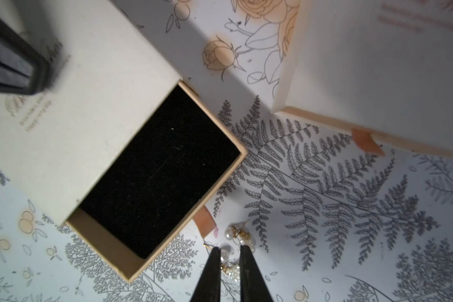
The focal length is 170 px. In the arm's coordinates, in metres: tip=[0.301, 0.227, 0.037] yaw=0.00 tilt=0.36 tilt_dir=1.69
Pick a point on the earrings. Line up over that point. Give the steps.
Earrings: at (239, 234)
Spot straight below the gripper: (231, 232)
Offset right in the picture ≈ 0.006 m
Offset up in the picture ≈ 0.000 m
Picture right, in the arm's axes = (cos(yaw), sin(yaw)) = (cos(0.00), sin(0.00)) = (1.000, 0.000)
Picture up, in the arm's axes = (-sin(yaw), cos(yaw)) = (0.000, 1.000)
Move = offset right * picture right + offset up * picture up = 0.006 * (1.000, 0.000) + 0.000 * (0.000, 1.000) = (0.006, 0.000) m
New position = tip + move = (0.301, 0.227) + (0.006, 0.000) = (0.307, 0.227) m
Distance to move = sqrt(0.006^2 + 0.000^2) = 0.006 m
Already lined up (within 0.02 m)? 0.006 < 0.02, so yes
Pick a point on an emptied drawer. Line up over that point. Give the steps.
Emptied drawer: at (160, 173)
Spot straight below the gripper: (231, 232)
Offset right in the picture ≈ -0.038 m
Offset up in the picture ≈ 0.042 m
Picture right, in the arm's axes = (cos(yaw), sin(yaw)) = (cos(0.00), sin(0.00)) = (1.000, 0.000)
Picture up, in the arm's axes = (-sin(yaw), cos(yaw)) = (0.000, 1.000)
Move = offset right * picture right + offset up * picture up = -0.038 * (1.000, 0.000) + 0.042 * (0.000, 1.000) = (-0.038, 0.042) m
New position = tip + move = (0.301, 0.227) + (-0.038, 0.042) = (0.263, 0.269) m
Distance to move = sqrt((-0.038)^2 + 0.042^2) = 0.057 m
Already lined up (within 0.02 m)? 0.057 >= 0.02, so no
